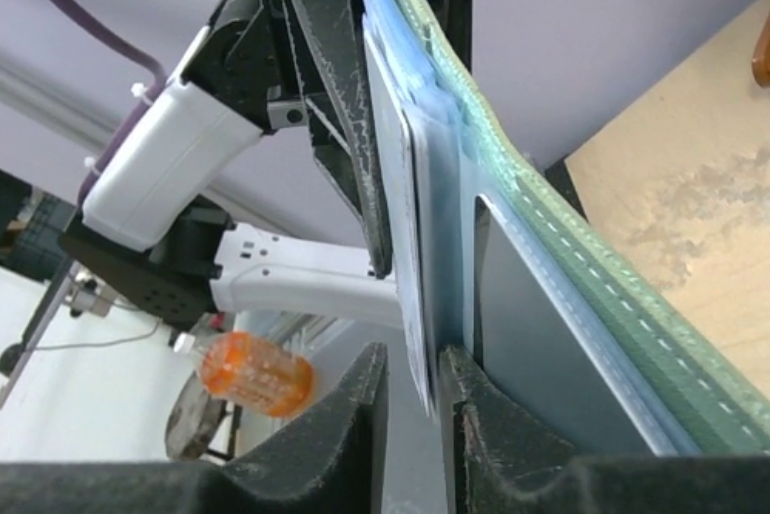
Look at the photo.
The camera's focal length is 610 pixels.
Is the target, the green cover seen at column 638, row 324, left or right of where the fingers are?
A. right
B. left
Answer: A.
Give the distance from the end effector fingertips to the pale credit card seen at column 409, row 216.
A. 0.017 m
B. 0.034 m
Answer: B.
